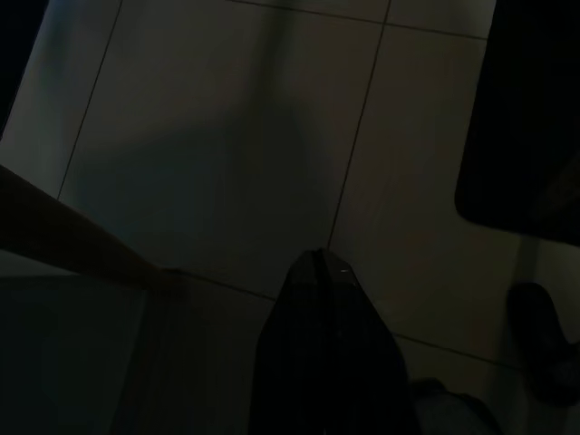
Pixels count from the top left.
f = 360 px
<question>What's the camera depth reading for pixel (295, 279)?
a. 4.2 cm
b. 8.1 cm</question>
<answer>b</answer>
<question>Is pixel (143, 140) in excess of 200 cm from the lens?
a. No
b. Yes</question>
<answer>a</answer>
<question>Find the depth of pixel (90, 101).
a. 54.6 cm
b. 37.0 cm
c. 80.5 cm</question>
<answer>c</answer>
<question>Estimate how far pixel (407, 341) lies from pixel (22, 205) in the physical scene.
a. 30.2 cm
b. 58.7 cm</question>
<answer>b</answer>
